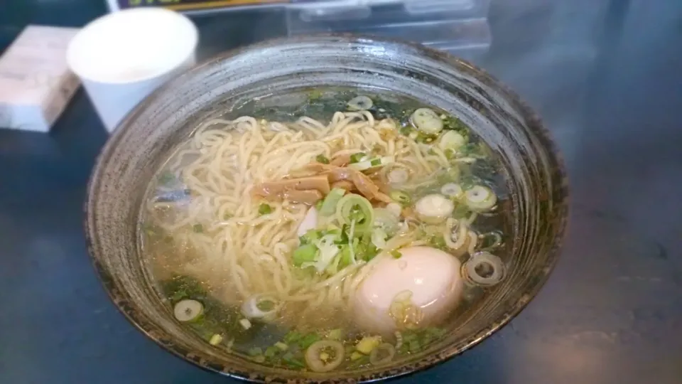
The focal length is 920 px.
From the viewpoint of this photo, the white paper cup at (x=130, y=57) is 22 inches away.
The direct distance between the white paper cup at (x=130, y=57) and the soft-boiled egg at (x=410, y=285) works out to 9 inches.
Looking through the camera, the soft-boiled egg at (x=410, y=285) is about 17 inches away.
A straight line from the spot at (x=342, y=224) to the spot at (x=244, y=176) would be 3 inches long.
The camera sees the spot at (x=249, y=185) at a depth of 20 inches.
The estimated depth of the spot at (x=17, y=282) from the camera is 20 inches.
